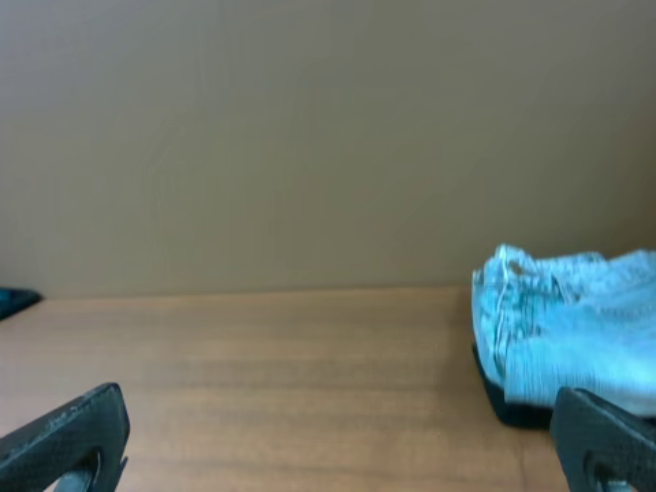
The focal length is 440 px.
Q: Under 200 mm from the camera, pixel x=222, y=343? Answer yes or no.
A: No.
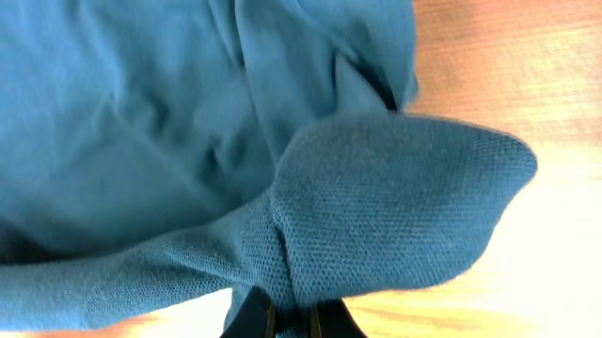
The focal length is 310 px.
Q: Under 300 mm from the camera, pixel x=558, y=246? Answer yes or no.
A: Yes.
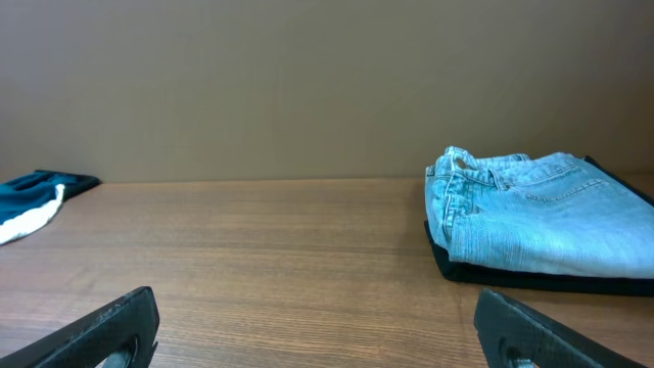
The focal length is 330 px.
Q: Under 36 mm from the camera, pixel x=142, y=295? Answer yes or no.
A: No.
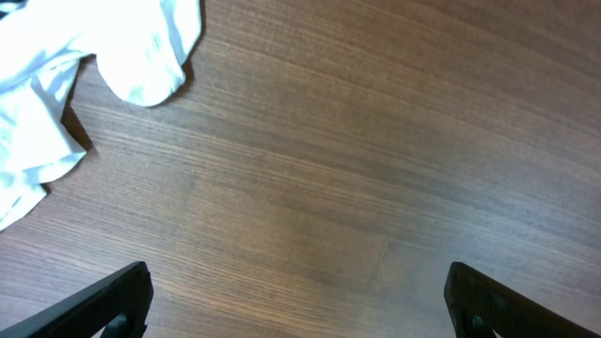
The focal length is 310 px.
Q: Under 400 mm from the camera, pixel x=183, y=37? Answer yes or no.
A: Yes.
